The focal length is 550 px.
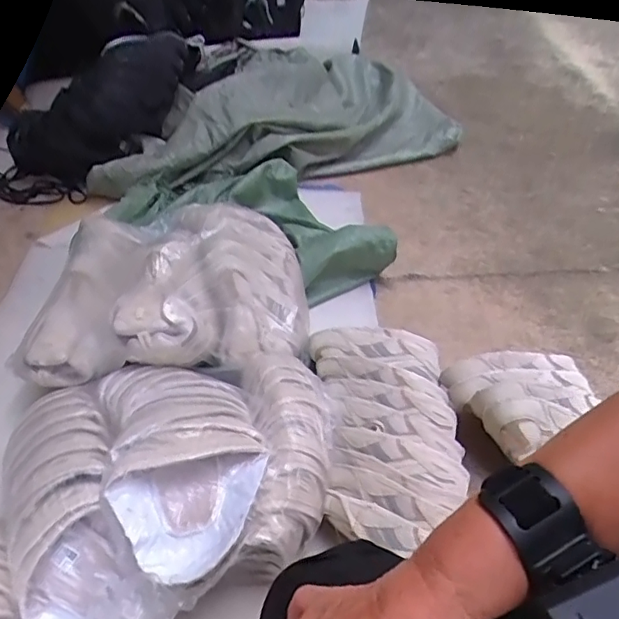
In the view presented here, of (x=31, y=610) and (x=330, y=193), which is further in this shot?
(x=330, y=193)

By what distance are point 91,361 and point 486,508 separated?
76.9cm

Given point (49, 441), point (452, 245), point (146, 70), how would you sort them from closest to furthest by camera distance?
point (49, 441), point (452, 245), point (146, 70)

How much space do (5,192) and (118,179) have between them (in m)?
0.371

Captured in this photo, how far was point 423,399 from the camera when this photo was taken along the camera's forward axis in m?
0.797

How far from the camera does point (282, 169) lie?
55.89 inches

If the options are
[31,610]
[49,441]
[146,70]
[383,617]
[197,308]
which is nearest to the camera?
[383,617]

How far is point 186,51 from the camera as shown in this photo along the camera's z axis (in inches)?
62.05

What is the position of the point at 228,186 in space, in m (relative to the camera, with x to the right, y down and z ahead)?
(-0.195, -0.296, 1.335)

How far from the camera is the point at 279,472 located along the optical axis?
678 mm

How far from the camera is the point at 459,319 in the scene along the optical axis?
43.63 inches

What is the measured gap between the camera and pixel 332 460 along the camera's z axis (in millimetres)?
785

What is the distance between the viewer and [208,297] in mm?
935

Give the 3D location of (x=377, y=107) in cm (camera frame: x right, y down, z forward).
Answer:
(24.3, -72.2, 197.2)

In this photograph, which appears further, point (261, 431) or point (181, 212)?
point (181, 212)

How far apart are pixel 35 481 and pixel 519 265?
3.392 ft

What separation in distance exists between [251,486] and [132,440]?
0.159 metres

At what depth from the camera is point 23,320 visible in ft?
3.716

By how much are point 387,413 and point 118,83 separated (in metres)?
1.194

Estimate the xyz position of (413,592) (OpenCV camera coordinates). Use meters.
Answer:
(0.049, 0.134, 0.257)

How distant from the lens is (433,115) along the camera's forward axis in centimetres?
189.5

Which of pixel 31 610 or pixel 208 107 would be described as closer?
pixel 31 610

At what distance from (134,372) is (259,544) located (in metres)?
0.362
